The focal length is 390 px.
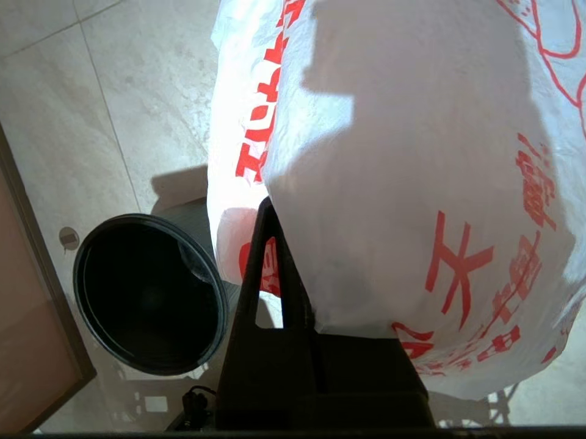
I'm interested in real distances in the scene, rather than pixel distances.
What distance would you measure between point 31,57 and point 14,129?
0.17m

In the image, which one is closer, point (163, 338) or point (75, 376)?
point (163, 338)

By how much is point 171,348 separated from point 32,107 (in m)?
0.63

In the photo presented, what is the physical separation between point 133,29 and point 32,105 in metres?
0.31

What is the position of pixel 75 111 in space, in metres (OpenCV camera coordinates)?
(-0.468, -0.232, 0.805)

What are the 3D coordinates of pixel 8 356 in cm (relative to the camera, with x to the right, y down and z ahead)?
(-62.0, 29.9, 79.8)

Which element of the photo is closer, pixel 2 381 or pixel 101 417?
pixel 2 381

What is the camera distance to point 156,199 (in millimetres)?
816

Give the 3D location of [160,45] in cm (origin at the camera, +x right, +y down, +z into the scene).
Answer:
(-25.1, -33.1, 72.5)

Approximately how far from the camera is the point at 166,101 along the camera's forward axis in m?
0.75

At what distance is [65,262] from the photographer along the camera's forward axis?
3.018 ft

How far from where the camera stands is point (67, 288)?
94.2 cm

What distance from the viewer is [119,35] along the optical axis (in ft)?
2.42

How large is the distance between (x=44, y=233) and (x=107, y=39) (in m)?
0.49

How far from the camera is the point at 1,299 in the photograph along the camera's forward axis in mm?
805

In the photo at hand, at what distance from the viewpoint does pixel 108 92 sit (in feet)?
2.55

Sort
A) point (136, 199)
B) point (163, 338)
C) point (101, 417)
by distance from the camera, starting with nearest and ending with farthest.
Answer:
point (163, 338) < point (136, 199) < point (101, 417)

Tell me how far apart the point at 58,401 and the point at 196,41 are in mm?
878

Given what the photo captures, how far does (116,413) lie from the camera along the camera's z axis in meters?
1.02

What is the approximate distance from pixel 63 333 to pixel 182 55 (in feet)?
2.39

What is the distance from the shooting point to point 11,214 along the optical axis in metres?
0.85

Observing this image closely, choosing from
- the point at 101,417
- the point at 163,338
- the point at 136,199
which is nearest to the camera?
the point at 163,338

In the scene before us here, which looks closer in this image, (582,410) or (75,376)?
(582,410)
